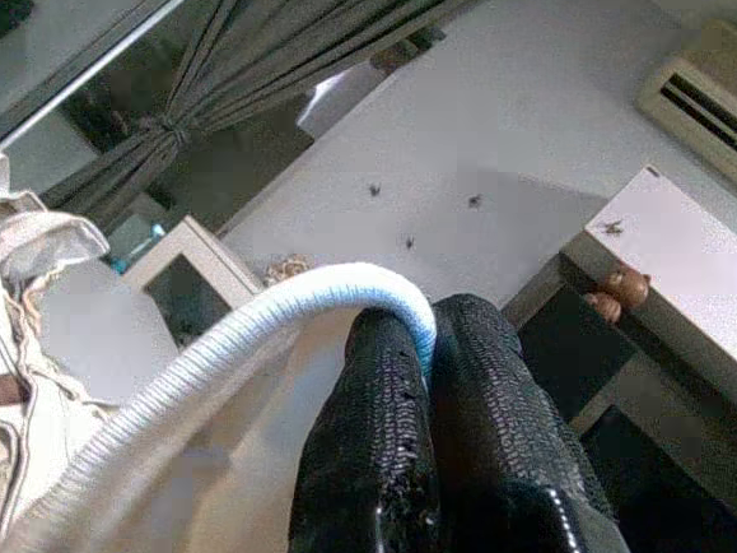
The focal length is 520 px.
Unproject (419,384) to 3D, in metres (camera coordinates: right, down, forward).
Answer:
(0.007, 0.014, 0.068)

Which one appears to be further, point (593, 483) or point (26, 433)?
point (26, 433)

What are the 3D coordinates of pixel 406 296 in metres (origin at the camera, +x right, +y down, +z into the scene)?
(0.006, 0.003, 0.081)

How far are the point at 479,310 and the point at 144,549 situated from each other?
0.066 m

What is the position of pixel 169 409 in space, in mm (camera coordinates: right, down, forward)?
(-27, 18, 71)

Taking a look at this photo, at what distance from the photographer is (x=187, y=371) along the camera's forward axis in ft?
0.234

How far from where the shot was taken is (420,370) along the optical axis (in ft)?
0.238

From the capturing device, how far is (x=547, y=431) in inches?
2.40

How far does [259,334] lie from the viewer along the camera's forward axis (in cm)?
7.4

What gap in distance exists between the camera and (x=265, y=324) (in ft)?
0.241

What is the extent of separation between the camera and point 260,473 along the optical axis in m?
0.100

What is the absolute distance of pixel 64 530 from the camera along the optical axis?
7.0 centimetres

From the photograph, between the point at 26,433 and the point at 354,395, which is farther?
the point at 26,433

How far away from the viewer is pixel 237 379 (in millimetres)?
77

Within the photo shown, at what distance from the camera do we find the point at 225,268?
53.62 inches

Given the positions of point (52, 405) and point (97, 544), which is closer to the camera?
point (97, 544)

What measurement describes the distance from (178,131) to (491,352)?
6.236 feet

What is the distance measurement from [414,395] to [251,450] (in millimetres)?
48

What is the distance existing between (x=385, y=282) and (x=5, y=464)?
0.397 metres
